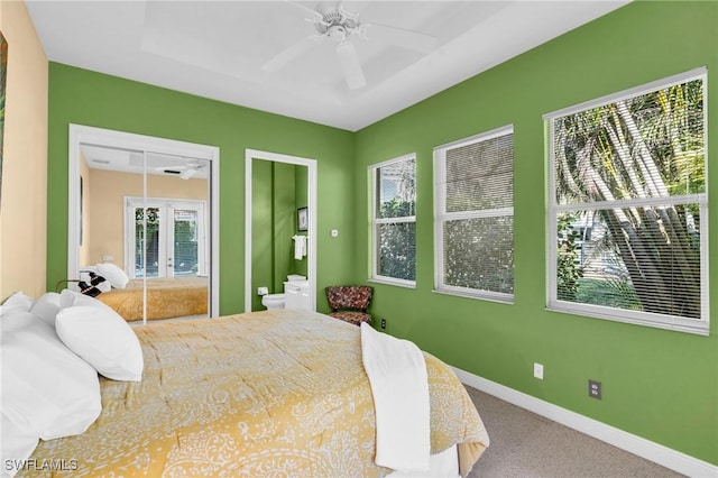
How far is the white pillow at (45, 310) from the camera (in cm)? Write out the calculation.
Edges: (51, 292), (51, 327)
Actual size ≈ 16.9 cm
Apparent size = 327 − 292 = 35 px
Focal length ≈ 350 px
Distance = focal length × actual size / apparent size = 350 × 16.9 / 35 = 169.0 cm
